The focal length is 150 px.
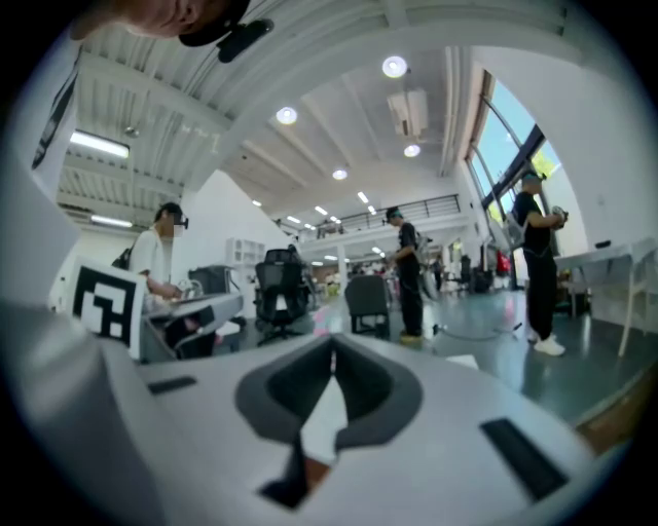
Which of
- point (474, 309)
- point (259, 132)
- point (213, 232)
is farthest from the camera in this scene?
point (259, 132)

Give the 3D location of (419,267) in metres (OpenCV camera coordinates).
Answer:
(0.925, 0.112, 1.563)

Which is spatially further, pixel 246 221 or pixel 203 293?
pixel 246 221

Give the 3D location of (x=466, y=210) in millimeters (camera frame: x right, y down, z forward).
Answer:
(4472, -1618, 4227)

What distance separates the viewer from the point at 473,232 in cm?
398.3

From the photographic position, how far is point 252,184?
6458 mm

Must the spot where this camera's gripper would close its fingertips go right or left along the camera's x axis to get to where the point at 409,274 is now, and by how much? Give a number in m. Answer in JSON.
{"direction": "right", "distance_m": 0.818}

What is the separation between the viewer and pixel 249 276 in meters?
3.51

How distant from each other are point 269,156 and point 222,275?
5.47 m

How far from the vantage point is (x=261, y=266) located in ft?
5.01

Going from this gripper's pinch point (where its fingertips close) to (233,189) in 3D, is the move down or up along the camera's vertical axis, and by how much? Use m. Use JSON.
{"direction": "up", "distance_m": 1.790}

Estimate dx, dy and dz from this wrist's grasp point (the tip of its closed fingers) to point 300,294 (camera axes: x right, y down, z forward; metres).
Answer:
(-0.394, 0.378, 1.642)

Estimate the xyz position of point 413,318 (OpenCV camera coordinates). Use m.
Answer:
(0.877, 0.689, 1.551)

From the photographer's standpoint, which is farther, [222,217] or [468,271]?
[468,271]

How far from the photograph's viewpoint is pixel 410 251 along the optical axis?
1547 mm

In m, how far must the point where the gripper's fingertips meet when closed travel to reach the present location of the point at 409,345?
1.76

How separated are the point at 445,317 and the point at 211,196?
16.406 feet

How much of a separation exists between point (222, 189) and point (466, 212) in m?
7.27

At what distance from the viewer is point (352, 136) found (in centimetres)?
468.3

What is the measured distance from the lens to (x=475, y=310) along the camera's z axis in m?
2.06

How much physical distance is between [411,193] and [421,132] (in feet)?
7.35

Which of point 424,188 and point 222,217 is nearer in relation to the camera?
point 222,217

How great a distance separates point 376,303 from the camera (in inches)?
55.21

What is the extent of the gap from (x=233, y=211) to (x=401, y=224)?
145.66 inches

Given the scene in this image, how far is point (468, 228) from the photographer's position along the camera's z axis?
4300 mm

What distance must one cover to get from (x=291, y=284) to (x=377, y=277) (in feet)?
2.94

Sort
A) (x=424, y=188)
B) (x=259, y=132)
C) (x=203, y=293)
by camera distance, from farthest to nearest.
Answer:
(x=424, y=188) > (x=259, y=132) > (x=203, y=293)
